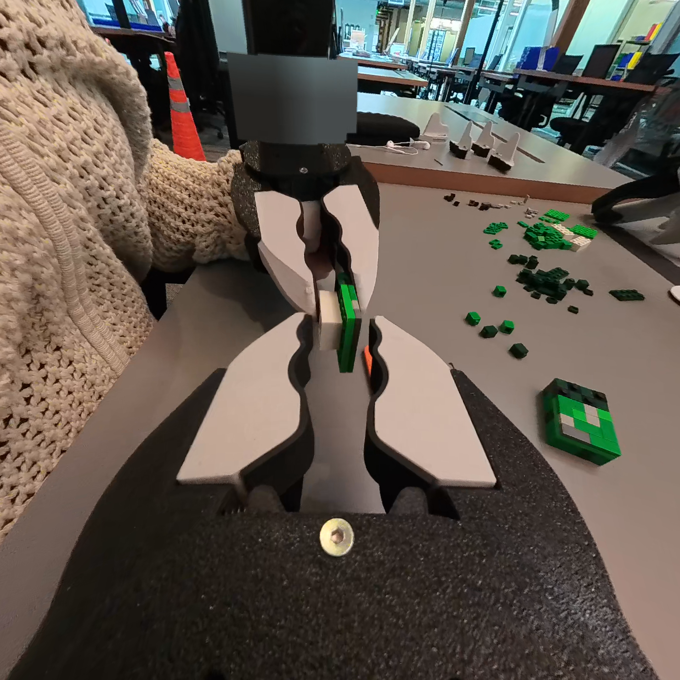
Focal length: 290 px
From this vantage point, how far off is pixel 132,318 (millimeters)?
221 mm
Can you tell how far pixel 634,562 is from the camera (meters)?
0.146 m
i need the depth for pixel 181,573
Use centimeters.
4.5 cm
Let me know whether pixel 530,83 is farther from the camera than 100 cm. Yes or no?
yes
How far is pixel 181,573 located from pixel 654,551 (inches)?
9.1 in
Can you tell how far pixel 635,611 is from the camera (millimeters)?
133 mm
